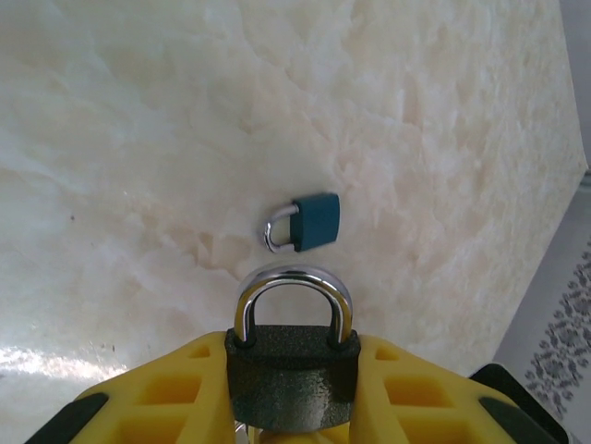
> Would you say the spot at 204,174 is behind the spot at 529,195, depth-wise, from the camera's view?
no
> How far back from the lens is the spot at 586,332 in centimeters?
The camera is 60.7 centimeters from the spot at 586,332.
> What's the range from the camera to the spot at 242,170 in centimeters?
Around 22.1 centimeters.
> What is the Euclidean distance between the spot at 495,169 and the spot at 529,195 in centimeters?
It comes to 13.5 centimeters.
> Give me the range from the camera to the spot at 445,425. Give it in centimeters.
The depth is 5.9 centimeters.
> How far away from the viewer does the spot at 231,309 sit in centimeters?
Somewhere near 24.4 centimeters.
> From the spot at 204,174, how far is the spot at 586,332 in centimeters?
About 71.2 centimeters, straight-line.
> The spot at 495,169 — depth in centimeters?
That's 42.7 centimeters.
